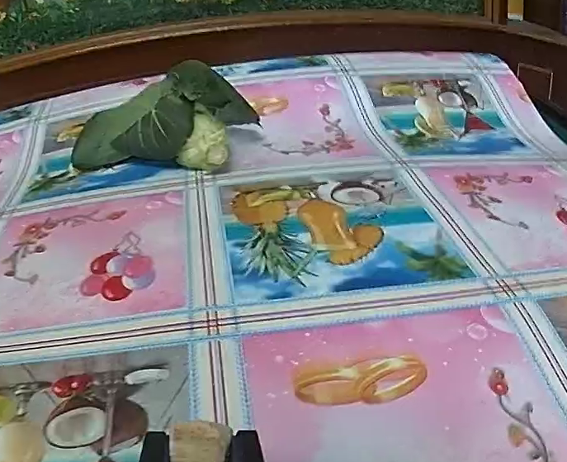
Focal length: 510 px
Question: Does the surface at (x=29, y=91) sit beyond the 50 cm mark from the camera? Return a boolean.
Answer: True

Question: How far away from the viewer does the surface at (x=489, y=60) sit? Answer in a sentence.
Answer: It's roughly 49.3 cm from the lens.

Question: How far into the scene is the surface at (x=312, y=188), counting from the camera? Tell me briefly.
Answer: Close to 32.9 cm.

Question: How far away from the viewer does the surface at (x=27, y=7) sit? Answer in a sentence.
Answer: I'd say 106.9 cm.

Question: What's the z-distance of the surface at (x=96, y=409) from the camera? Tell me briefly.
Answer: About 17.6 cm from the camera.

